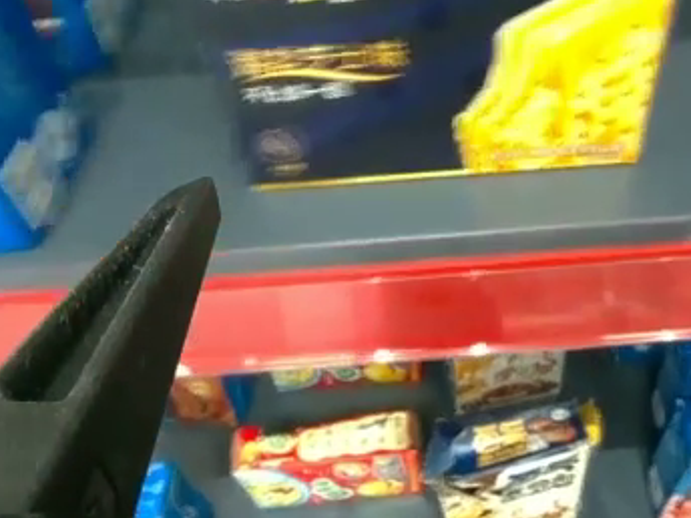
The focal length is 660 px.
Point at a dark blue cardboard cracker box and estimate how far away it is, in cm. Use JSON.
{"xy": [402, 5], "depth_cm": 22.2}
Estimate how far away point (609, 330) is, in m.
0.263
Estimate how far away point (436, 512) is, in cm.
57.5
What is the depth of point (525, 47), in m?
0.235
